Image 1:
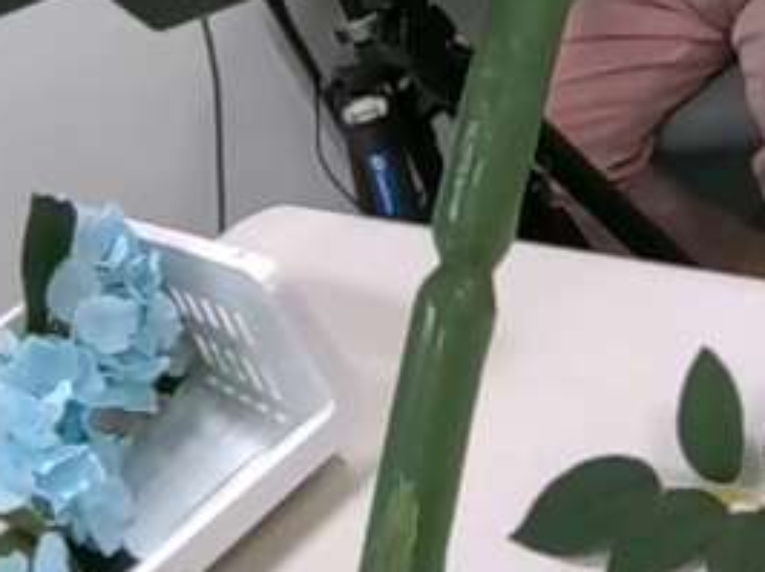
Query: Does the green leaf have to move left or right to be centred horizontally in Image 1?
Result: left
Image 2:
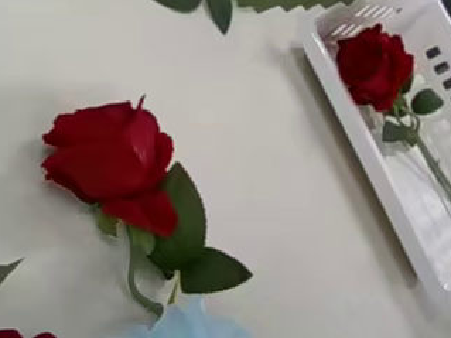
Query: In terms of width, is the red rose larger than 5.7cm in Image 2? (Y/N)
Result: Y
